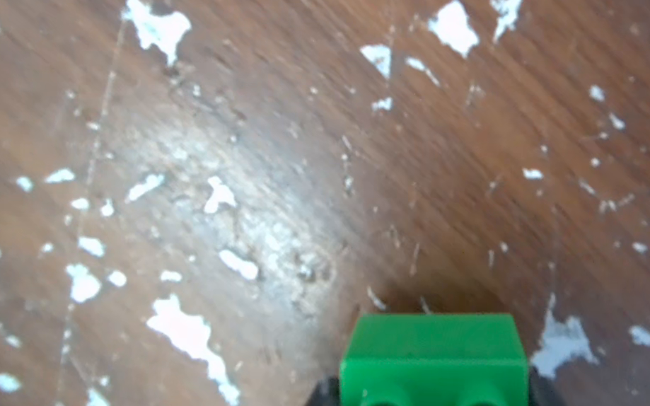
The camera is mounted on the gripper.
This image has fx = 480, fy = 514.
In camera coordinates, the green four-stud cube plastic brick near [435, 351] has a depth of 8 cm.
Comparing point [360, 358] with point [186, 272], the nearer to the camera is point [360, 358].
The actual distance between point [186, 272] and the green four-stud cube plastic brick near [435, 351] is close to 6 cm.
